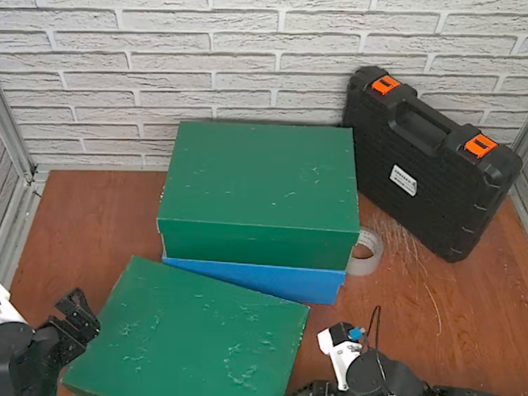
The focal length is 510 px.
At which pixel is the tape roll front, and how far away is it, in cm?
(365, 265), 104.7 cm
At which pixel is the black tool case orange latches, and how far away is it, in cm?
(417, 165), 99.2 cm
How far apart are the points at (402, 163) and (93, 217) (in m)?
0.680
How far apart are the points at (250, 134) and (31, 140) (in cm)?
57.4
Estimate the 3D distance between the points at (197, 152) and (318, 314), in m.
0.391
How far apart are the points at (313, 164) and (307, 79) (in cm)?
27.2
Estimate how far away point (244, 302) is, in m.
0.865
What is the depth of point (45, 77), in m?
1.084
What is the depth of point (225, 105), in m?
1.136
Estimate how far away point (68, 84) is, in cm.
109.8
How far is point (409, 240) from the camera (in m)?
1.107
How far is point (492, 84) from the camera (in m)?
1.094
